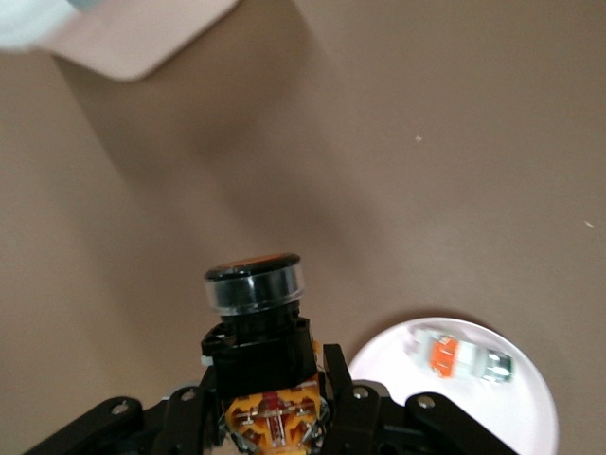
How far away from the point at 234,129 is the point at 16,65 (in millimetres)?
286

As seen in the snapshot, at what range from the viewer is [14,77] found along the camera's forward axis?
430mm

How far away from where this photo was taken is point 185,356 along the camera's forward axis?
39.0cm

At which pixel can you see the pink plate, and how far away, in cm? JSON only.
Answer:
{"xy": [530, 418], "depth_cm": 32.3}

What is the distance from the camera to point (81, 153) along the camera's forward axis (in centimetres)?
41.4

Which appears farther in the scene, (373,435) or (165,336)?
(165,336)

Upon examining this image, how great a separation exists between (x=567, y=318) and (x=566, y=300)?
15 millimetres

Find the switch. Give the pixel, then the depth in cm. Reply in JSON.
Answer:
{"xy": [256, 318], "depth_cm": 12.2}

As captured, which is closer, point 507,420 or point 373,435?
point 373,435

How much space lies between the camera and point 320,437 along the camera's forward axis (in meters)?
0.125

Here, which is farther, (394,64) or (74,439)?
(394,64)

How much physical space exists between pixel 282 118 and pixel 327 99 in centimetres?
4.9

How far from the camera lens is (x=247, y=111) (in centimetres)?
38.0

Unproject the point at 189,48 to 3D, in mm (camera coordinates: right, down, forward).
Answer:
(-124, -193, 391)

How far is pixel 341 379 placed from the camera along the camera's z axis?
0.126m

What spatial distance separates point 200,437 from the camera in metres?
0.091

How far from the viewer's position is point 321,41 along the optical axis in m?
0.367

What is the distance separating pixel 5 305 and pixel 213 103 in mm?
341

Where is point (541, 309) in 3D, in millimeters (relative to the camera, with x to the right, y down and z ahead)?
(215, 73, 331)
